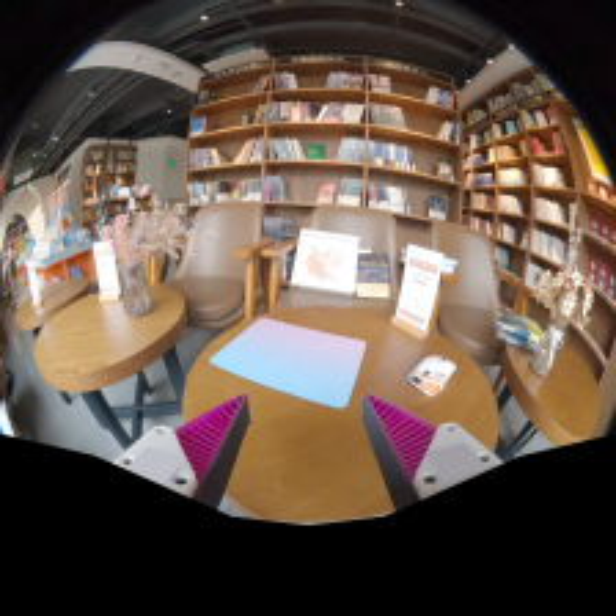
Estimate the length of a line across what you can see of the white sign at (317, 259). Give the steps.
Physical span ≈ 29.4 cm
Edge pixels: (294, 256), (357, 266)
Apparent span = sqrt((357 - 294)^2 + (266 - 256)^2) = 64 px
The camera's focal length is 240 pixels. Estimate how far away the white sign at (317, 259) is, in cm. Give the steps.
Distance = focal length * physical span / apparent span = 240 * 29.4 / 64 = 110.2 cm
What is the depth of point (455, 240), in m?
1.044
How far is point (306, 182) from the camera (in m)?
2.047
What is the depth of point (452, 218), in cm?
179.9
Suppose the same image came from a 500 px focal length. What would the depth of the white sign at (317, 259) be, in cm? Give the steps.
Distance = focal length * physical span / apparent span = 500 * 29.4 / 64 = 229.7 cm
